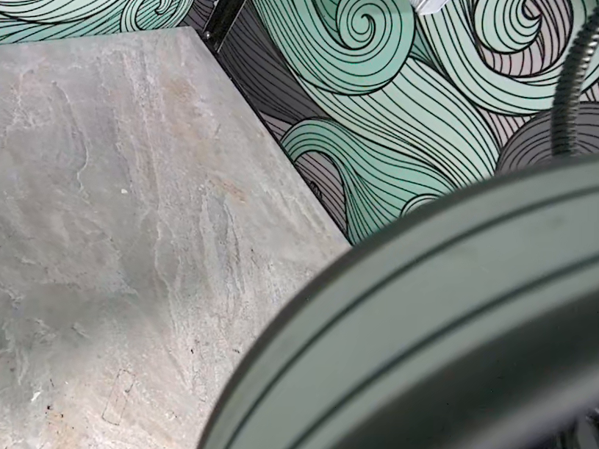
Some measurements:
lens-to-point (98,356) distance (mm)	477
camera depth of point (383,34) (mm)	799
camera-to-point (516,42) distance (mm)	714
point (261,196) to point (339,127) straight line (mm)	197
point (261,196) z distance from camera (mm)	763
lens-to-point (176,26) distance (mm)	869
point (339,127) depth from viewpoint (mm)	875
